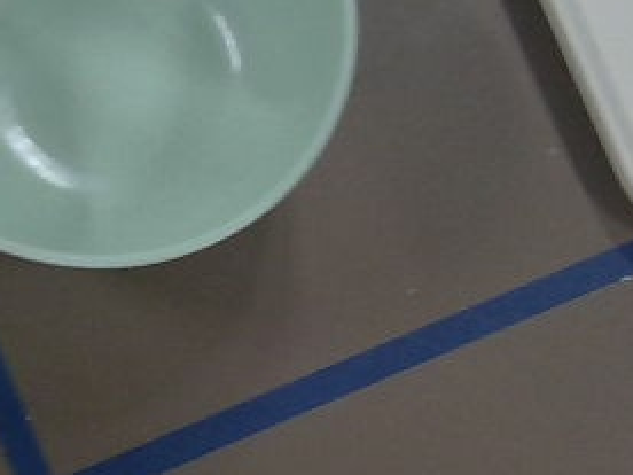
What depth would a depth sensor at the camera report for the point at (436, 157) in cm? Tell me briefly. Its depth is about 33.7 cm.
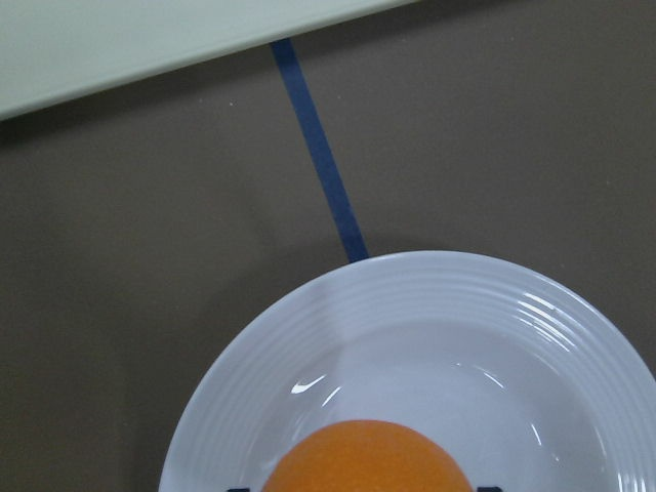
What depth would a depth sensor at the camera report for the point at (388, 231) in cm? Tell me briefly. Its depth is about 22.1 cm.
